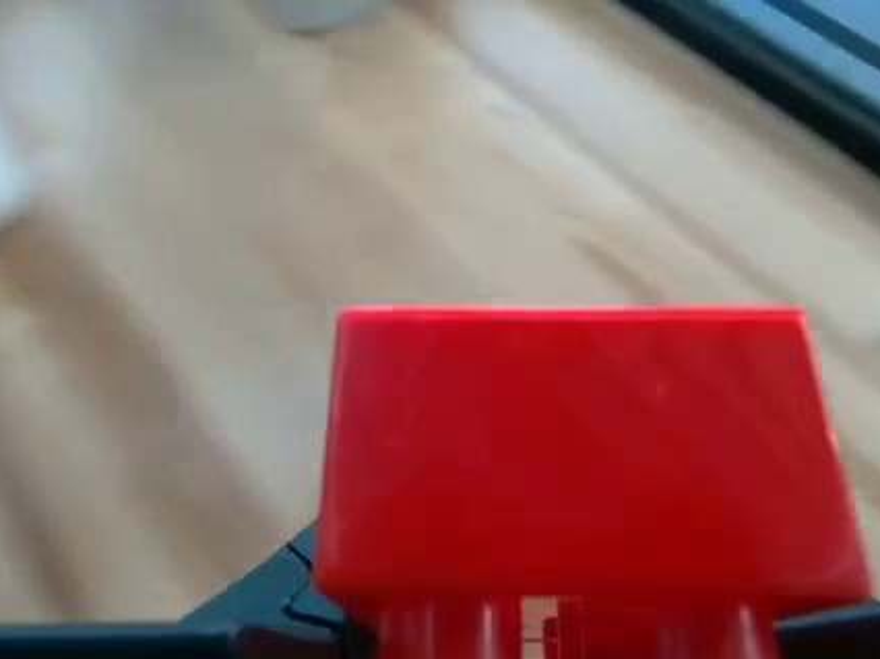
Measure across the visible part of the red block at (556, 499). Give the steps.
Real size ≈ 4.5 cm
Edge pixels: (323, 499), (850, 499)
Size in pixels = 850 − 323 = 527 px
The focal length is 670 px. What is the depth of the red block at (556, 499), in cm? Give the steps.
Depth = focal length × real size ÷ size in pixels = 670 × 4.5 ÷ 527 = 5.7 cm
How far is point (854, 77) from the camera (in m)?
0.342
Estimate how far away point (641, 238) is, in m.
0.315
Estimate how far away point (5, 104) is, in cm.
37.4
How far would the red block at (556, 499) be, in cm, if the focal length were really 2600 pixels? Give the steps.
Depth = focal length × real size ÷ size in pixels = 2600 × 4.5 ÷ 527 = 22.2 cm
